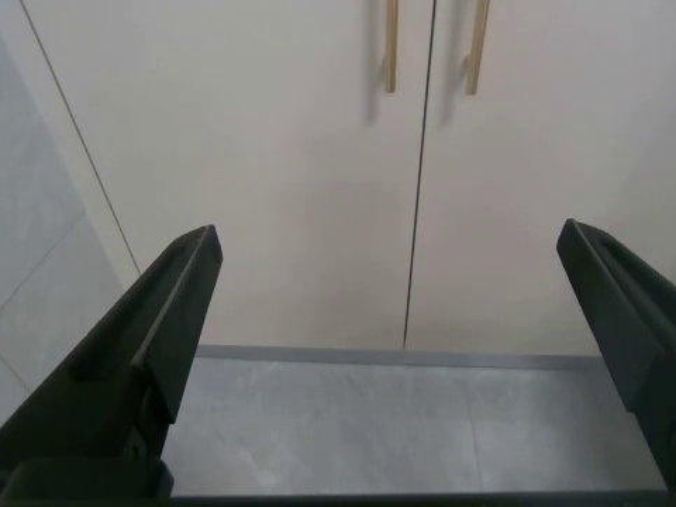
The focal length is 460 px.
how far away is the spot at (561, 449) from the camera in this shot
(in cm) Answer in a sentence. The camera is separated from the spot at (561, 449) by 76.1 cm.
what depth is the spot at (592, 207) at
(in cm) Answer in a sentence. Along the camera's viewing axis, the spot at (592, 207) is 56.4 cm out.
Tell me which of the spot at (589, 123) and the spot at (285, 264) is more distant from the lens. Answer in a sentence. Of the spot at (589, 123) and the spot at (285, 264), the more remote from the camera is the spot at (285, 264).
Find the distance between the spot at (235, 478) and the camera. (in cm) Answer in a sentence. From where the picture was taken, the spot at (235, 478) is about 76.0 cm away.
